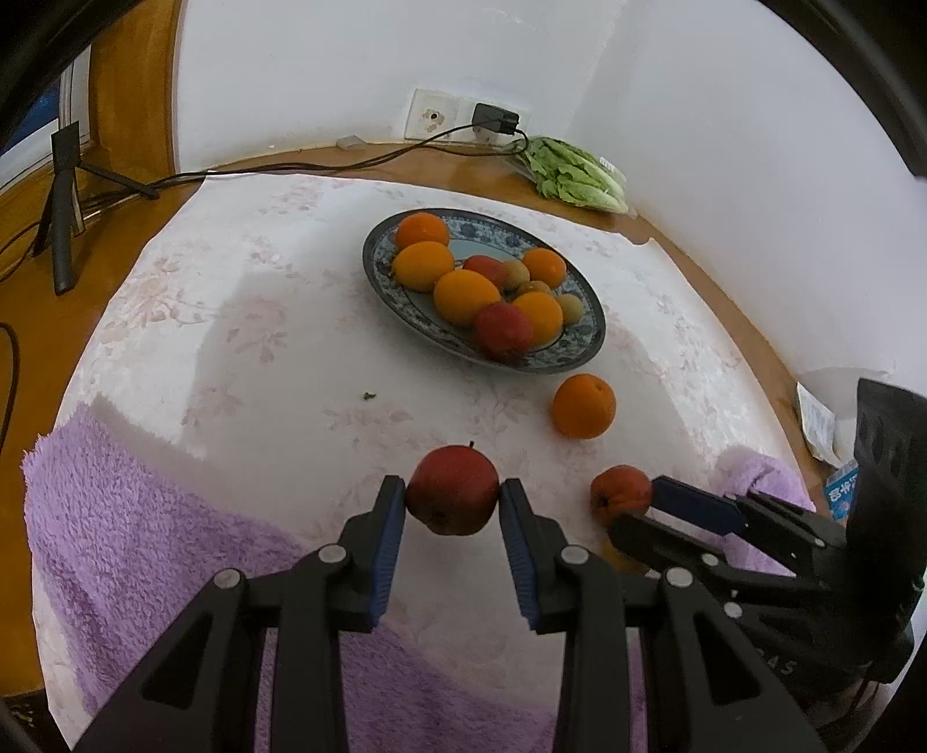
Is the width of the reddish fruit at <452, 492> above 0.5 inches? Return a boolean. True
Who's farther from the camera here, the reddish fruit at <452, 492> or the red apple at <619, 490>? red apple
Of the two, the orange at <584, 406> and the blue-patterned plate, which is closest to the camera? orange
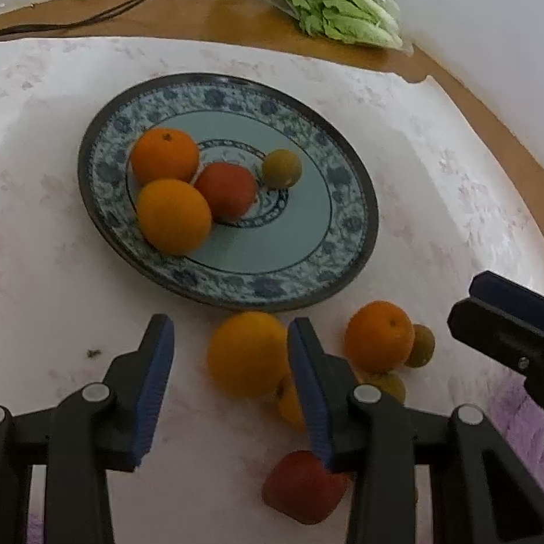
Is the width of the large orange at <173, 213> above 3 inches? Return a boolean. False
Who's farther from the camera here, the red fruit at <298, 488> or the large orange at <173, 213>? large orange
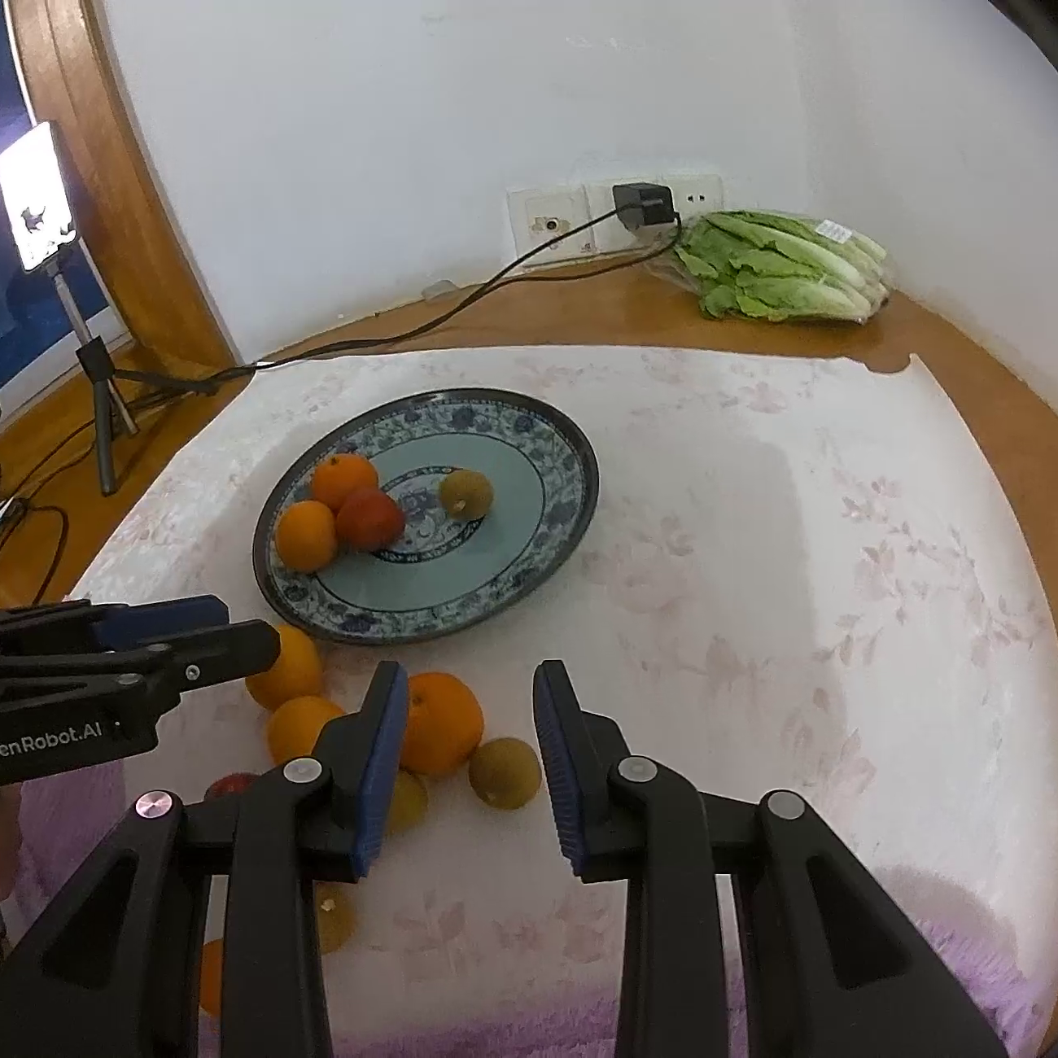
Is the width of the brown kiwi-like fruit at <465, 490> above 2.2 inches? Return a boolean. False
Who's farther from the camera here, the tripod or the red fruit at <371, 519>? tripod
